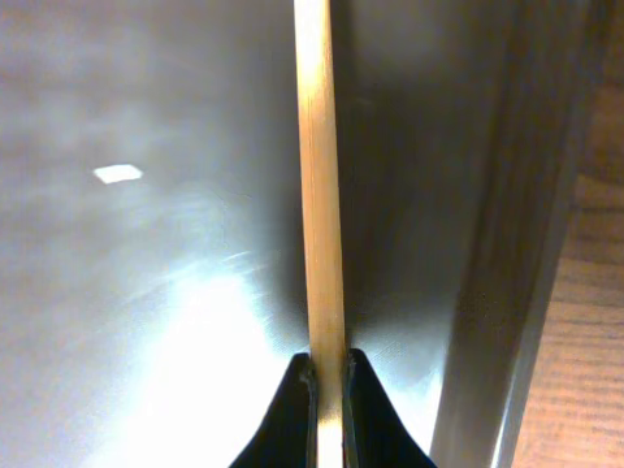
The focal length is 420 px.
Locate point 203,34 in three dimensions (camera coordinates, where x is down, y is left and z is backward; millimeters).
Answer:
(-46, 25, -97)

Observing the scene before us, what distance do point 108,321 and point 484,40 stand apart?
0.379 ft

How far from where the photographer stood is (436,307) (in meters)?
0.104

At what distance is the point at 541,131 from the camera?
95mm

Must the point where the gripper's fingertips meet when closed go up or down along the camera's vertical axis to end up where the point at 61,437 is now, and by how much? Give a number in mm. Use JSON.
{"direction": "down", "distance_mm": 24}

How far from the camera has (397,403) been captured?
110 millimetres

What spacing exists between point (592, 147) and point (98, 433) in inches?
5.90

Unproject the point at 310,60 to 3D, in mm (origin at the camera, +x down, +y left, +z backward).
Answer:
(-38, 0, -93)

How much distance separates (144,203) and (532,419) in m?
0.117

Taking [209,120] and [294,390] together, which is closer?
[294,390]

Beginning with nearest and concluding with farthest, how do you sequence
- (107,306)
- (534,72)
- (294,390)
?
(294,390) < (534,72) < (107,306)

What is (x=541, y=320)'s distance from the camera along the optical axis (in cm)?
10.4

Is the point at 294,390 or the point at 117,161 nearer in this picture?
the point at 294,390

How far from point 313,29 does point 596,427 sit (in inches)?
4.92

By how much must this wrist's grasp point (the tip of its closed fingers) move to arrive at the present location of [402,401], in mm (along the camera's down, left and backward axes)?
(9, -20, -15)

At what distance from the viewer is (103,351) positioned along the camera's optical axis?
0.116 m

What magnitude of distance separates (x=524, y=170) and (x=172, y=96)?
85 mm

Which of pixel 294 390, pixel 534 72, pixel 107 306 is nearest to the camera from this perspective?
pixel 294 390

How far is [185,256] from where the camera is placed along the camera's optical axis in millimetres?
108

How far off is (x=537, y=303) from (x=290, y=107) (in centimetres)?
7.7

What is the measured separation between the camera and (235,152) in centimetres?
10.1

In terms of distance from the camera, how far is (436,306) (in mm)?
104

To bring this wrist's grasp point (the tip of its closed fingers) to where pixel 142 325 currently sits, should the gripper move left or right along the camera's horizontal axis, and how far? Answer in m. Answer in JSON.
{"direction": "left", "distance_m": 0.049}

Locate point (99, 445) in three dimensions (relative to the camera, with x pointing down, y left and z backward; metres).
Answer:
(0.060, 0.060, -0.122)

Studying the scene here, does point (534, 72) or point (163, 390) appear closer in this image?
point (534, 72)

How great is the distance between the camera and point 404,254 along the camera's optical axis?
4.02 inches

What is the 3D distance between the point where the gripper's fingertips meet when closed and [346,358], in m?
0.010
